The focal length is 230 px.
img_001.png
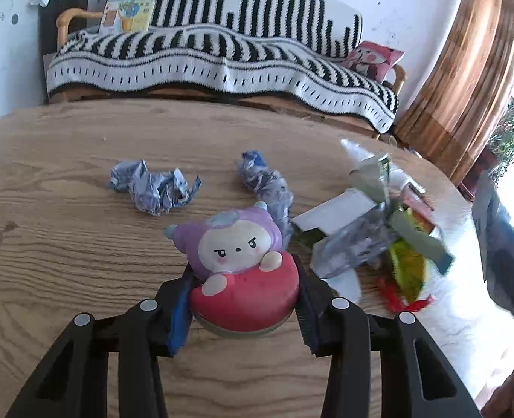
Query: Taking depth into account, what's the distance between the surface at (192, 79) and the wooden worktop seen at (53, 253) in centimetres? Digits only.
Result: 78.3
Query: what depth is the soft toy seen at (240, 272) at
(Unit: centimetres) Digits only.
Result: 10.2
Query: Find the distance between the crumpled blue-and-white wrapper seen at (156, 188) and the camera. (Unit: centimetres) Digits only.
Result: 18.3
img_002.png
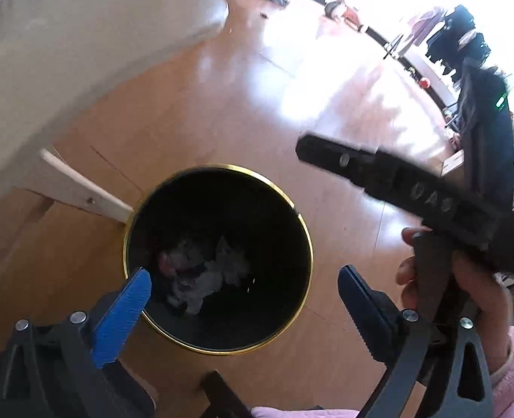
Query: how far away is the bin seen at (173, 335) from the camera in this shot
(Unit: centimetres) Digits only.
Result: 21.4
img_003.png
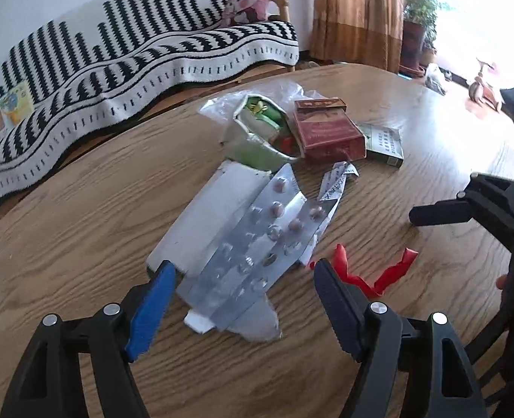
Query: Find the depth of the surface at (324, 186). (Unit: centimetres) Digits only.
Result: 17.9
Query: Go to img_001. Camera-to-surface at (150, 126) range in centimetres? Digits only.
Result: 29.3
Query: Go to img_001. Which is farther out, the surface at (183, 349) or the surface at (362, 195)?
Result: surface at (362, 195)
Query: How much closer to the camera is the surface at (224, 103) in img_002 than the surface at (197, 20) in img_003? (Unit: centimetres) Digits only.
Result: 27.2
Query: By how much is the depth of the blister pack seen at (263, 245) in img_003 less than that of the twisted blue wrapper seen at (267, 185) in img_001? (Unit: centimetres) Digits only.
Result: 9.2
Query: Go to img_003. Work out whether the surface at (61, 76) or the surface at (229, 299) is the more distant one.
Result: surface at (61, 76)
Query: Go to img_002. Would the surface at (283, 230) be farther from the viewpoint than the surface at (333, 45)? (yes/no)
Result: no
